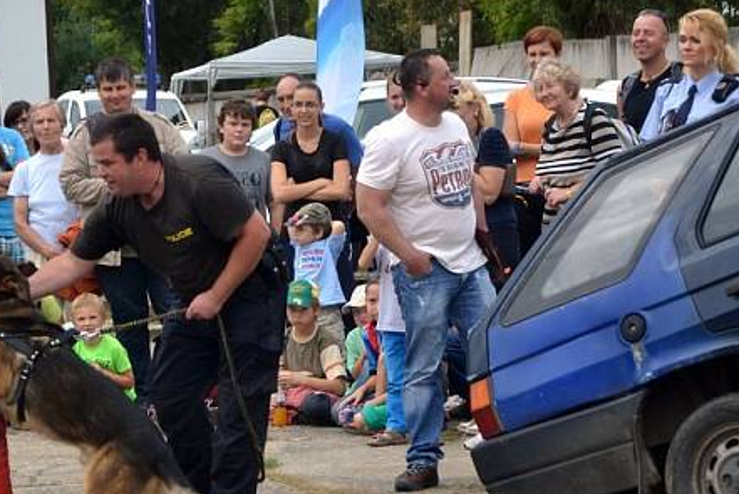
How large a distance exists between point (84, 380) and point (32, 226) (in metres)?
5.03

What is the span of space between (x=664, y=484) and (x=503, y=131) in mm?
5299

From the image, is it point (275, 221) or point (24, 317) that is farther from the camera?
point (275, 221)

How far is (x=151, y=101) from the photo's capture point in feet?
88.1

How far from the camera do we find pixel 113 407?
308 inches

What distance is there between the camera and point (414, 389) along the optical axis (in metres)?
9.74

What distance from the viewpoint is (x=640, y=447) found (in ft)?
24.5

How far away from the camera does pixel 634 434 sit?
24.5 feet

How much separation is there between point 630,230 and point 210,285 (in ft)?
5.71

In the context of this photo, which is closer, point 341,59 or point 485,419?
point 485,419

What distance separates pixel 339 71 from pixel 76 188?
137 inches

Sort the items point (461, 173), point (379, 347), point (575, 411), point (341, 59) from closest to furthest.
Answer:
point (575, 411), point (461, 173), point (379, 347), point (341, 59)

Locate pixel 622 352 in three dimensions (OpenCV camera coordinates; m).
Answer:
(0.91, 0.38, 7.48)

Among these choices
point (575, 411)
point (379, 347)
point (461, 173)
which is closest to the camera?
point (575, 411)

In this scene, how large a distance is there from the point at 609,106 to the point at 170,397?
9012 mm

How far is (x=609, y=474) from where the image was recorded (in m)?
7.51

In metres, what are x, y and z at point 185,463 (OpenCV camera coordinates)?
(-0.77, 0.91, 8.64)

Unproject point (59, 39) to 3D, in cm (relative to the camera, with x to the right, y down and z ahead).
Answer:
(-1175, -788, 7815)

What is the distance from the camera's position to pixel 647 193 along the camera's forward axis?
7744mm

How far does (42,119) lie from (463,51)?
15.5 m

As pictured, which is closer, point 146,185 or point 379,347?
point 146,185

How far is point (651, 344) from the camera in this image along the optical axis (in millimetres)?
7386

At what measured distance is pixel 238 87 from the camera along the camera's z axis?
5592 cm
